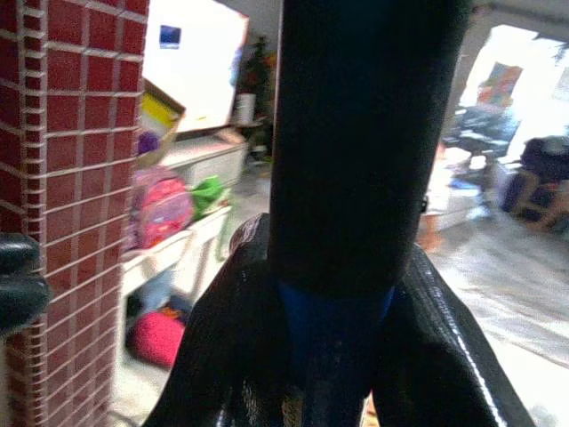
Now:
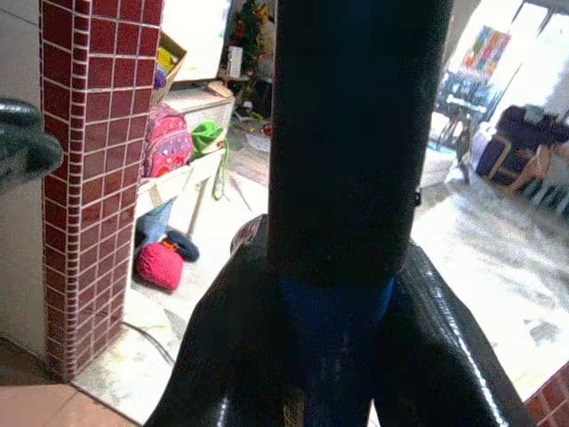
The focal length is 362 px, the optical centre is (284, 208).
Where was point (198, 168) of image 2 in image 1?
[199, 231]
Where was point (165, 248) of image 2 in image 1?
[165, 316]
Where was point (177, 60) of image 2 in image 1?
[177, 116]
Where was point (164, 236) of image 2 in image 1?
[164, 303]
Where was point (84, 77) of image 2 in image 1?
[42, 162]
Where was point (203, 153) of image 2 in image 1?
[205, 214]
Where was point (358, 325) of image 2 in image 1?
on the gripper
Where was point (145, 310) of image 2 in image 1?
[139, 393]
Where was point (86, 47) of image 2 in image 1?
[42, 128]
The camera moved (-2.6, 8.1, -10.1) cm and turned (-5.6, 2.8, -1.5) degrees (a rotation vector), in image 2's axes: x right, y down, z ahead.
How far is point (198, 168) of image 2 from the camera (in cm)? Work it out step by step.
In image 1: (199, 231)
Lens distortion: small
Corrected for the turn = (199, 231) rotated by (5.6, -2.8, 1.5) degrees = (180, 193)
Parallax in y = 193 - 168 = 25 px
Pixels from centre = 193 - 208 = -15 px
Depth = (focal length × move down - pixels from centre × move ahead) / parallax = (362 × 8.1 - (-15) × (-10.1)) / 25 = (2932.2 - 151.5) / 25 = 2780.7 / 25 = 111.2 cm
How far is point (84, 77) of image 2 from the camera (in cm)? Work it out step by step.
In image 1: (42, 162)
Lens distortion: small
Corrected for the turn = (42, 162) rotated by (5.6, -2.8, 1.5) degrees = (12, 116)
Parallax in x = 12 - 84 = -72 px
Pixels from centre = 12 - 284 = -272 px
Depth = (focal length × move right - pixels from centre × move ahead) / parallax = (362 × (-2.6) - (-272) × (-10.1)) / (-72) = (-941.2 - 2747.2) / (-72) = -3688.4 / (-72) = 51.2 cm
